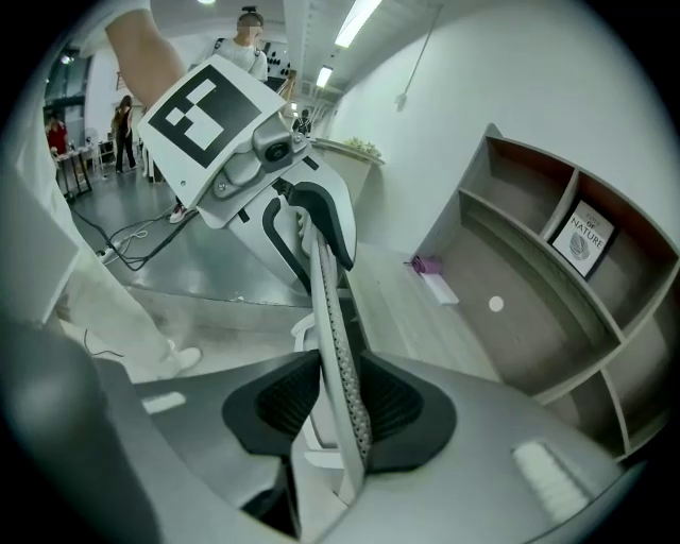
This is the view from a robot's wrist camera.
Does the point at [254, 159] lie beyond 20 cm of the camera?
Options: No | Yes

No

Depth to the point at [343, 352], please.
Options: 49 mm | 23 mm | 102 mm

102 mm

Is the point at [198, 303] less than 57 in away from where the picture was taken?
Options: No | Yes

Yes

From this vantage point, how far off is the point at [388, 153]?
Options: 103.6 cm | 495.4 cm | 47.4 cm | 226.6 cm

103.6 cm

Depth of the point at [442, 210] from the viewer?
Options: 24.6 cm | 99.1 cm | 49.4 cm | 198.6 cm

49.4 cm

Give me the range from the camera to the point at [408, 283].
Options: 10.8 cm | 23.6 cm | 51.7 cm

51.7 cm

